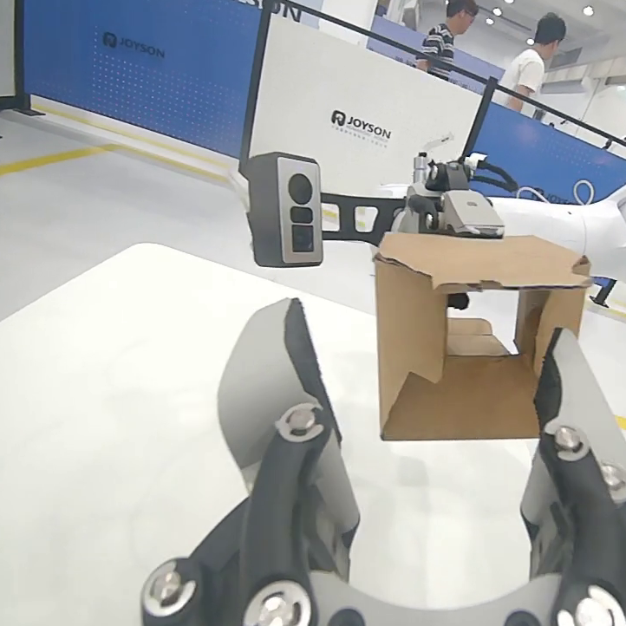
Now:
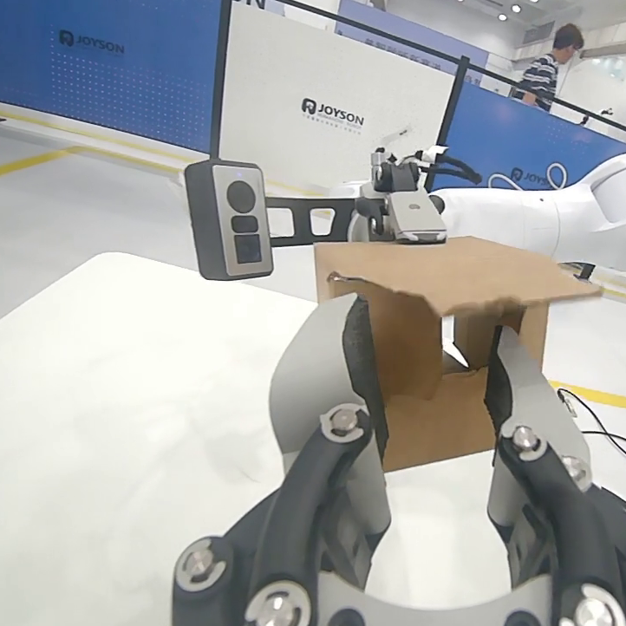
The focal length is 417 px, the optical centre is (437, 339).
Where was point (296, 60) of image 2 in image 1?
[328, 73]
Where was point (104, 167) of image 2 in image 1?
[137, 166]
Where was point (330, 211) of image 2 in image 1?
[373, 210]
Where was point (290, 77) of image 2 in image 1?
[322, 89]
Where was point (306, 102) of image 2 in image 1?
[336, 114]
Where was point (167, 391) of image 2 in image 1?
[196, 377]
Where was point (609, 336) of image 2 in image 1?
[622, 360]
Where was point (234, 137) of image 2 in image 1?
[264, 144]
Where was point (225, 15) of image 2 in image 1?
[264, 26]
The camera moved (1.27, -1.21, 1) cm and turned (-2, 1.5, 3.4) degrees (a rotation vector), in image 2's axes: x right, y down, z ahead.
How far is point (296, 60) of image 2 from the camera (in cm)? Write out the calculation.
In image 1: (328, 73)
Lens distortion: too large to triangulate
Estimated depth ≈ 244.8 cm
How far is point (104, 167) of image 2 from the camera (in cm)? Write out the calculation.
In image 1: (137, 166)
Lens distortion: too large to triangulate
Estimated depth ≈ 235.3 cm
